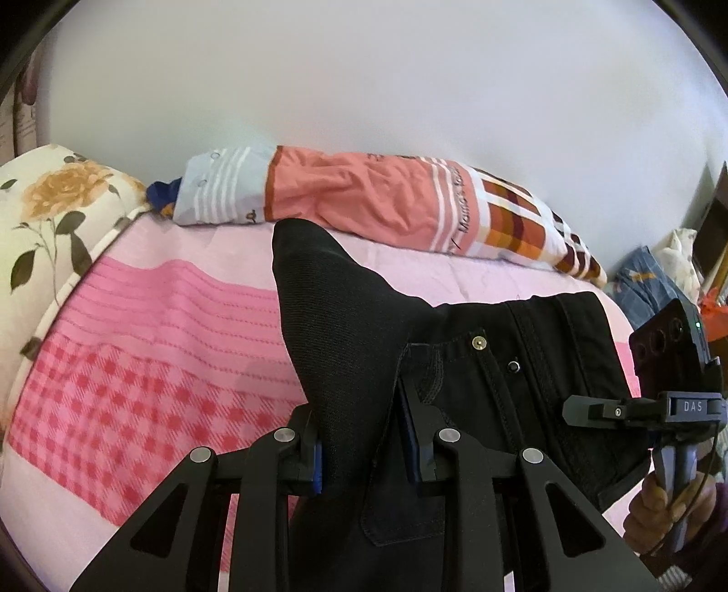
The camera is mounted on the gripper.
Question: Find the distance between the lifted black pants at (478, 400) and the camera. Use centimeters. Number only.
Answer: 15.0

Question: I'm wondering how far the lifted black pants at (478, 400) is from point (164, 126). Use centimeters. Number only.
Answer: 67.5

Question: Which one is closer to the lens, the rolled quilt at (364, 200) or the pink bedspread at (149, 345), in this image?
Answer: pink bedspread

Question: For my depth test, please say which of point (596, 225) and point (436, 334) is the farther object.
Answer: point (596, 225)

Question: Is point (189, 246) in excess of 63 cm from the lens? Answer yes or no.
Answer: No

